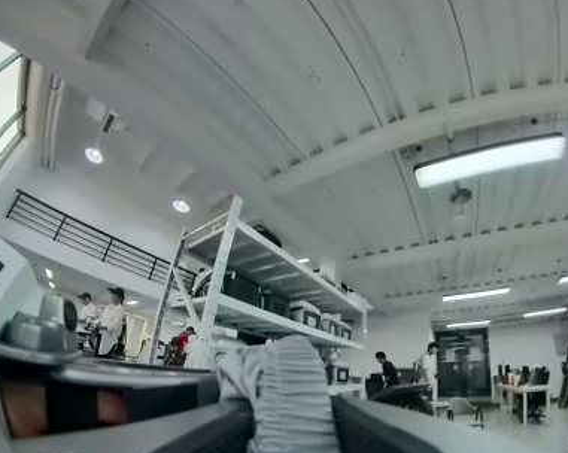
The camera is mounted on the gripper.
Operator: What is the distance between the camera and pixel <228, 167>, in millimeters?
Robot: About 2093mm.
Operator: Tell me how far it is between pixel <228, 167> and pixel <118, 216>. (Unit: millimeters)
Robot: About 4924mm.
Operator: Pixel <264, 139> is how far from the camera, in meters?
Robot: About 1.988m.
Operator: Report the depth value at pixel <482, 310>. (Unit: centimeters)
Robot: About 382.8cm.
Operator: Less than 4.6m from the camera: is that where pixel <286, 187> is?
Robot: Yes.
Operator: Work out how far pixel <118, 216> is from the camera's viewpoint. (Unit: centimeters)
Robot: About 527.9cm.
